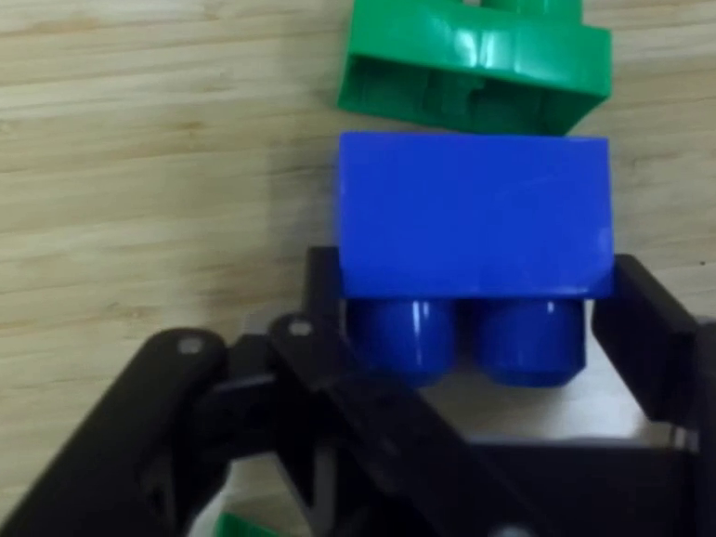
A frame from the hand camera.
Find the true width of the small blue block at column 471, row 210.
3.6 centimetres.
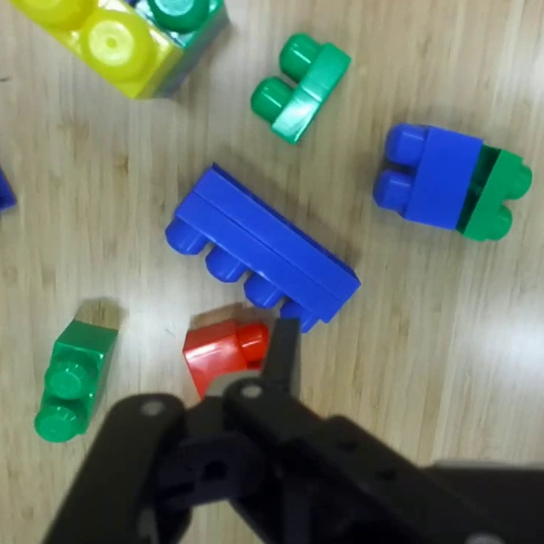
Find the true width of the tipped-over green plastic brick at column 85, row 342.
3.5 centimetres.
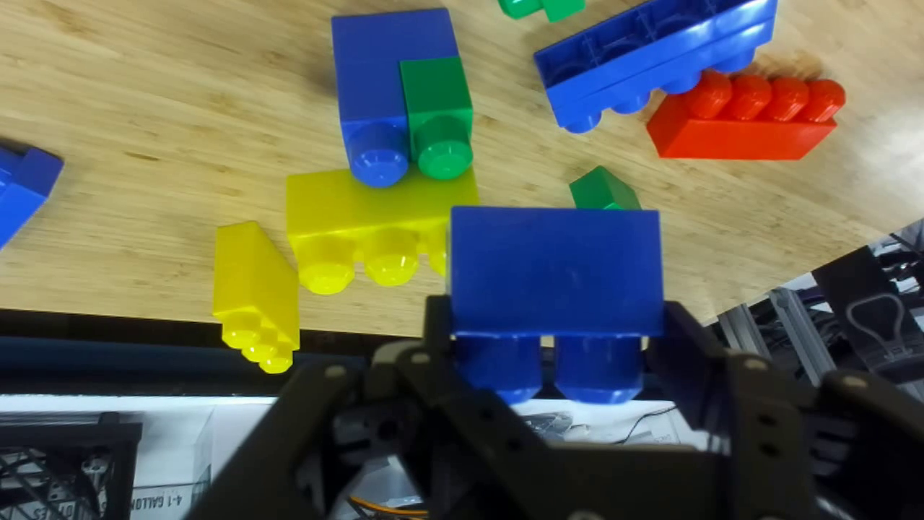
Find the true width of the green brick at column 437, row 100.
3.0 centimetres.
